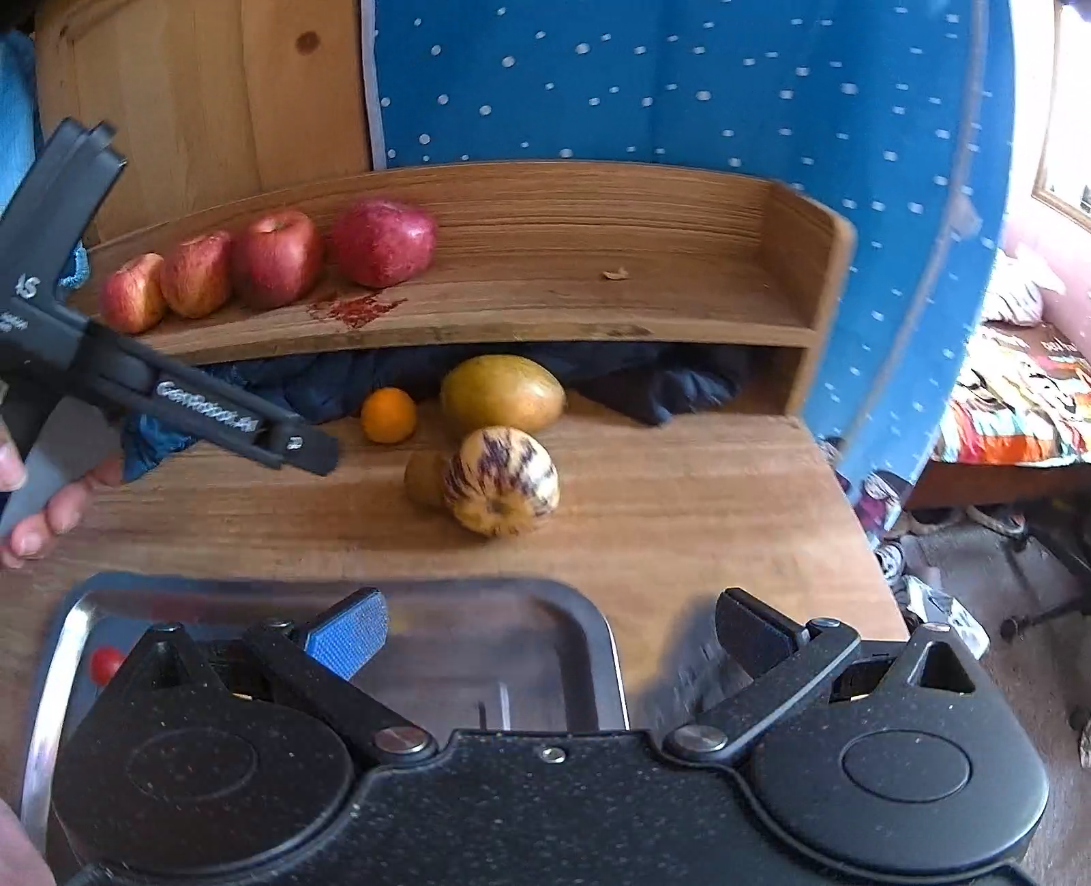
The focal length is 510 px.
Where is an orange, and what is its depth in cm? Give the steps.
Pixel: (388, 414)
Endpoints: (389, 387), (389, 445)
Size in the image = 445 - 387 = 58 px
True size ≈ 3.4 cm
Depth = focal length * true size / size in the image = 510 * 3.4 / 58 = 29.9 cm
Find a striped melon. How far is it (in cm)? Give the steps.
Pixel: (501, 482)
Endpoints: (444, 481), (558, 481)
Size in the image = 558 - 444 = 114 px
True size ≈ 5.1 cm
Depth = focal length * true size / size in the image = 510 * 5.1 / 114 = 22.8 cm
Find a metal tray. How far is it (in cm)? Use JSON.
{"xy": [601, 634], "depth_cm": 19.9}
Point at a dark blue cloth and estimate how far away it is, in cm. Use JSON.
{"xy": [654, 388], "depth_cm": 30.7}
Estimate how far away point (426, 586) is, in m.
0.215
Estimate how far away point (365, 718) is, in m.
0.060
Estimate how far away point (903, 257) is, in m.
0.292
